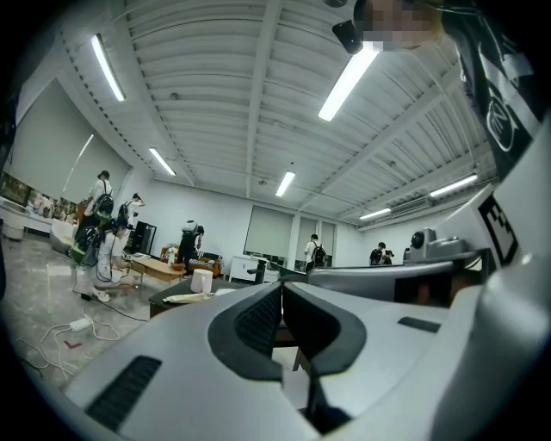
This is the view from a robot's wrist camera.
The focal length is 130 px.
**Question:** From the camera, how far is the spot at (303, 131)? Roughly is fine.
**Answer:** ~185 cm

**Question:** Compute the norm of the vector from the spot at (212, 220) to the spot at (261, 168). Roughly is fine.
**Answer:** ~237 cm

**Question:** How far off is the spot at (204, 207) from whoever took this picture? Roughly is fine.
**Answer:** ~400 cm

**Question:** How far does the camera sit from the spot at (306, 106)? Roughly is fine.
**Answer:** ~143 cm

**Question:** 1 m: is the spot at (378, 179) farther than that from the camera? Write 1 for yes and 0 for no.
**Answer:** 1

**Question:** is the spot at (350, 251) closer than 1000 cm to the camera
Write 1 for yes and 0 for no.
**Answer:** 1

